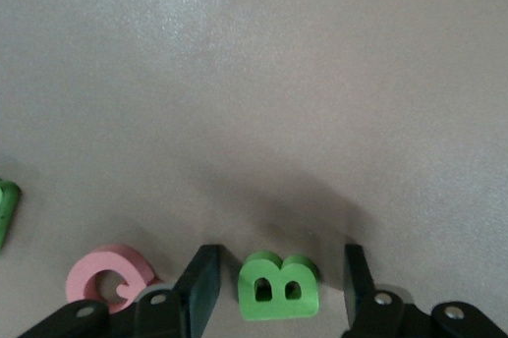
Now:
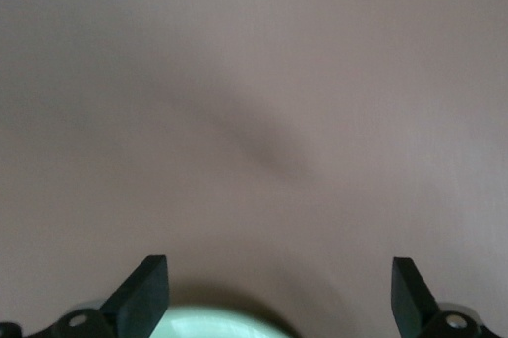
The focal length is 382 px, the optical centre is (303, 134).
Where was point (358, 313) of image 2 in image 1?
out of view
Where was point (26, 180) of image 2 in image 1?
out of view
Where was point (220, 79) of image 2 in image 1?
out of view
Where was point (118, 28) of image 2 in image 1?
out of view
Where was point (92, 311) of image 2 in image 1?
on the gripper
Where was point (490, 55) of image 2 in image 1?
out of view
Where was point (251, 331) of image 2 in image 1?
out of view
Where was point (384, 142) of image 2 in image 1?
out of view
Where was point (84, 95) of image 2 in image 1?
out of view
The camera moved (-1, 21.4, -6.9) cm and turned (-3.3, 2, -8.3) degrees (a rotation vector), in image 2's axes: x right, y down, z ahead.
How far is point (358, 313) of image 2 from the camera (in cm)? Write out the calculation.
Same point in image 1: out of view, so can't triangulate
Depth by eye ≈ 26.5 cm
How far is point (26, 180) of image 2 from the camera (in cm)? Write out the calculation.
Same point in image 1: out of view, so can't triangulate
Depth by eye ≈ 25.3 cm
